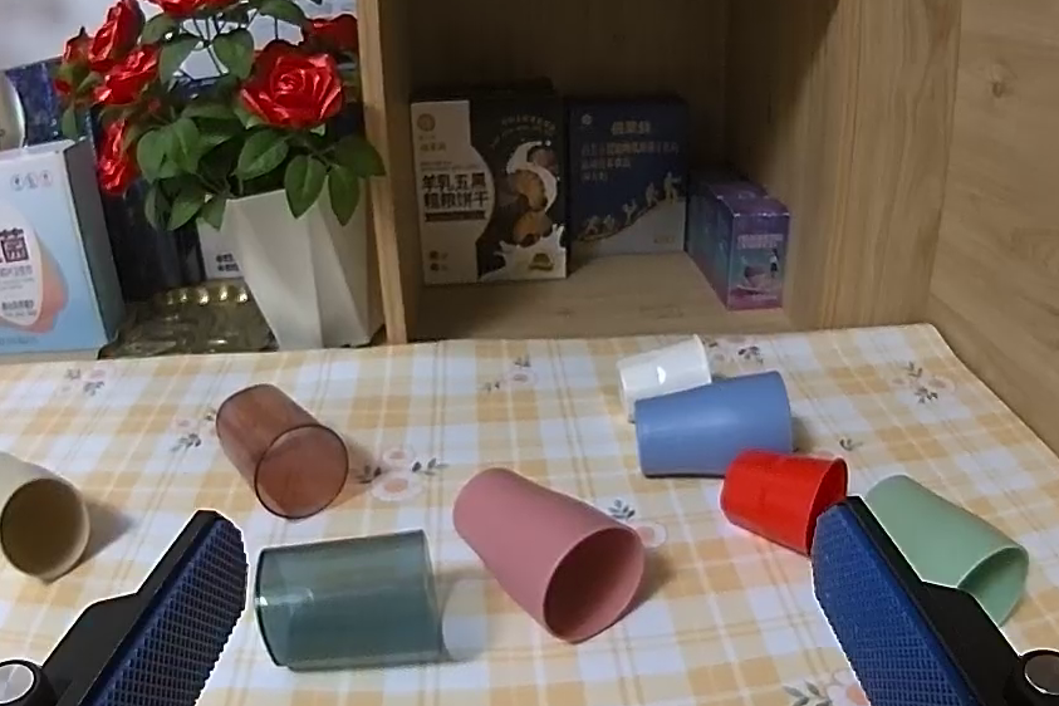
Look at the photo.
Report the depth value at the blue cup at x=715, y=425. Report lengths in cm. 51.0 centimeters
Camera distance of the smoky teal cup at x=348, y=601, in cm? 36.5 centimeters
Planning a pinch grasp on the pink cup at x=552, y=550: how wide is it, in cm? 6.5 centimeters
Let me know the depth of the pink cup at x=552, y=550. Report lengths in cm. 38.2 centimeters
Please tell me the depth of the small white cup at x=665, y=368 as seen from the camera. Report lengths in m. 0.585 meters
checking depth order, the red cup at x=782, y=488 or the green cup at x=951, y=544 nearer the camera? The green cup
